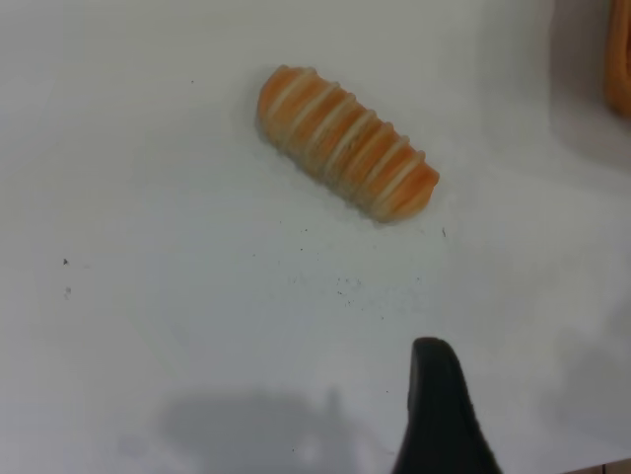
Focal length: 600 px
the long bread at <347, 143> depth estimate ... 42 centimeters
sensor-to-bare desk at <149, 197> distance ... 44 centimeters
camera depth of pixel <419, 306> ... 44 centimeters
